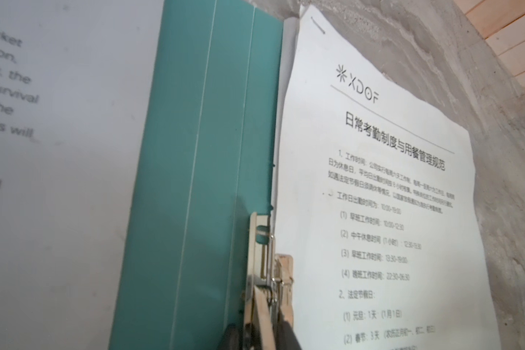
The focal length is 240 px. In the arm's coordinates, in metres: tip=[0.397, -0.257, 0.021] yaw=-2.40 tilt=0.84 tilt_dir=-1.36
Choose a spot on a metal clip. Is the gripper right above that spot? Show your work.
Metal clip: pixel (263, 259)
Going straight down, the gripper lands at: (255, 337)
Gap right in the image ≈ 0.006 m
Gap up in the image ≈ 0.027 m
Image right, in the arm's axes = (cos(yaw), sin(yaw)) = (cos(-2.40), sin(-2.40)) = (-0.737, -0.675)
Image up, in the arm's axes = (-sin(yaw), cos(yaw)) = (0.675, -0.737)
Move = gap right × image right + gap up × image up = 0.006 × (-0.737, -0.675) + 0.027 × (0.675, -0.737) = (0.014, -0.024) m
New position = tip + move = (0.397, -0.257) + (0.014, -0.024) = (0.411, -0.281) m
Distance to move = √(0.014² + (-0.024)²) = 0.028 m
Lined up (within 0.02 m)? 0.028 ≥ 0.02, so no
